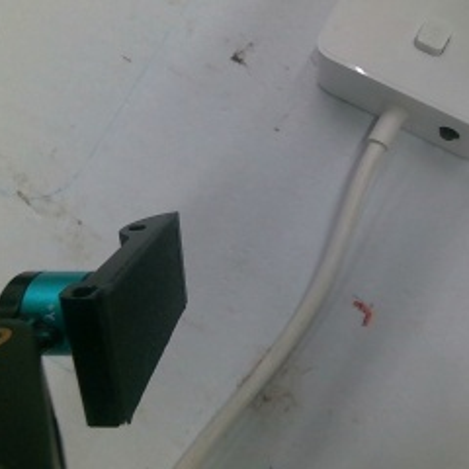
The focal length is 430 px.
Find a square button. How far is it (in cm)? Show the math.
Location: (430, 40)
Opposite edges: (419, 30), (447, 44)
Apparent size = √((447 − 419)² + (44 − 30)²) = 31 px
True size ≈ 1.2 cm
Distance = focal length × true size ÷ apparent size = 430 × 1.2 ÷ 31 = 16.6 cm
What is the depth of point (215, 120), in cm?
20.5
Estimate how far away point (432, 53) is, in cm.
16.9
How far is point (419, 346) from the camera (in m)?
0.179
